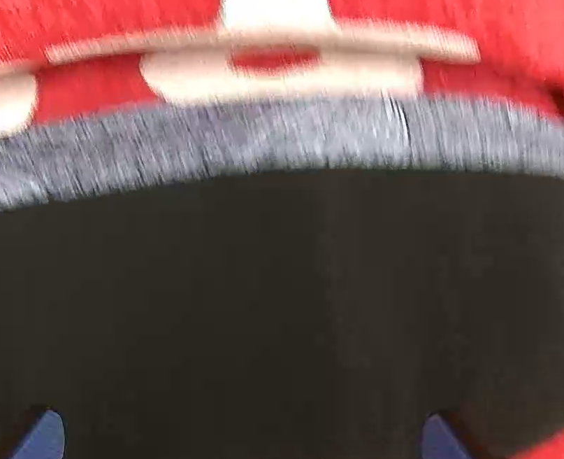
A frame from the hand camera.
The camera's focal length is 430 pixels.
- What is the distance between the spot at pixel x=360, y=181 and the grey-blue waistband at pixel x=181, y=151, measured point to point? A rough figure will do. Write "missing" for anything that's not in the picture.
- About 10 cm apart.
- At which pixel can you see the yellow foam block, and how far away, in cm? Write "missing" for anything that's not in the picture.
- missing
